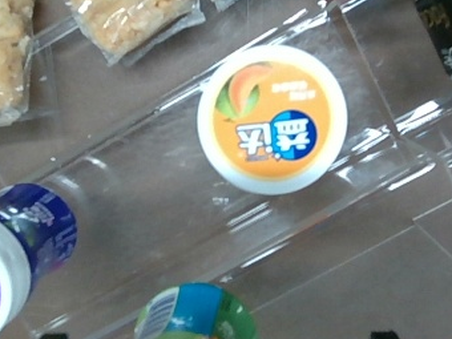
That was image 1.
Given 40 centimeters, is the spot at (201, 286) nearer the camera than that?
yes
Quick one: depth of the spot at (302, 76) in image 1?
18.1 centimeters
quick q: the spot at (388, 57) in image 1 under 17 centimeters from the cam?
no
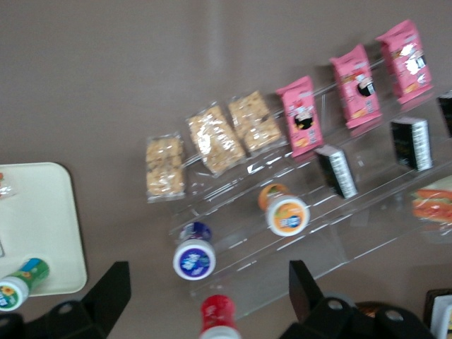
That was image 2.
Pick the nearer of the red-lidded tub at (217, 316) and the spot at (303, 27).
the red-lidded tub at (217, 316)
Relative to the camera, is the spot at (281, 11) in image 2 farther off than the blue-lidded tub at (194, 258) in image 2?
yes
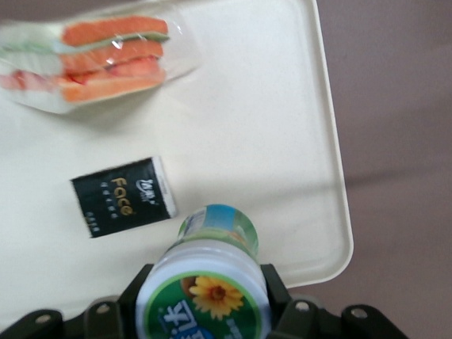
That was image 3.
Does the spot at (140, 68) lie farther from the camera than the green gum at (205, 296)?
yes
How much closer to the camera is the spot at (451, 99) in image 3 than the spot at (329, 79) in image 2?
24.2 centimeters
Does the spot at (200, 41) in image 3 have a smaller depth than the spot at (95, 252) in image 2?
yes
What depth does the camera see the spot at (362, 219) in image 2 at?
56.9 centimeters
